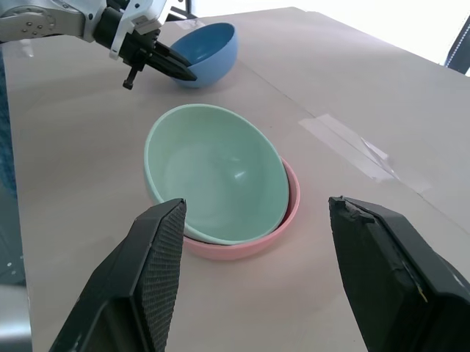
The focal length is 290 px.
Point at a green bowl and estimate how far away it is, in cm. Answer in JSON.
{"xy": [208, 158], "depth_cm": 28.7}
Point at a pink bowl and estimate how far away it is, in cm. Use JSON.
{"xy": [216, 252], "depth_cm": 23.1}
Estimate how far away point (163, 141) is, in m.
0.253
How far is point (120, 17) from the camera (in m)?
0.349
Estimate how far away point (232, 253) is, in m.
0.232
